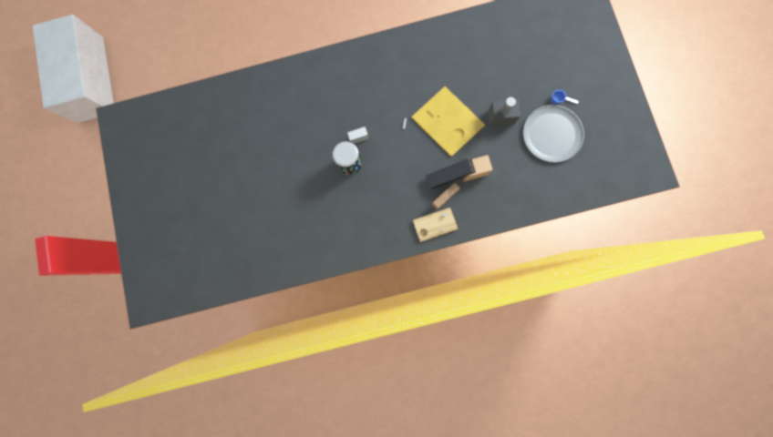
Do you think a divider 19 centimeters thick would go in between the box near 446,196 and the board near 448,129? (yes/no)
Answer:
No
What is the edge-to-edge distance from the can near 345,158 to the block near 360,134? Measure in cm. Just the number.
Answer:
3
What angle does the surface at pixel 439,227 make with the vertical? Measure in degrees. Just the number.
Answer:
88
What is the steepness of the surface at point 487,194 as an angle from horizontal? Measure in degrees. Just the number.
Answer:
0
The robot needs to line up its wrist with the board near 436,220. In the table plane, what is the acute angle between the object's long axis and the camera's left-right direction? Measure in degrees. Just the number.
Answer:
19
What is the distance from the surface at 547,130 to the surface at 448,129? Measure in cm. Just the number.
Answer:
30
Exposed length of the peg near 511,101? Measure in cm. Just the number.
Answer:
6
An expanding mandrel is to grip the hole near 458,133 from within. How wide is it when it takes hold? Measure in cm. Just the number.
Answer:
4
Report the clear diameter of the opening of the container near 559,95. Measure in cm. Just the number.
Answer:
4
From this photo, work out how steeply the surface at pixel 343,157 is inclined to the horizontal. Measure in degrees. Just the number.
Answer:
0
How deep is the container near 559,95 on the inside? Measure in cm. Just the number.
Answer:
2
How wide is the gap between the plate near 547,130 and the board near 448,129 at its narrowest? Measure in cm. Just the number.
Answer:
12
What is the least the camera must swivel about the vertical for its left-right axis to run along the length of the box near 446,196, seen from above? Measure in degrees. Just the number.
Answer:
42
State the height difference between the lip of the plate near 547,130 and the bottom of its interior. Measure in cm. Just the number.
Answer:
1
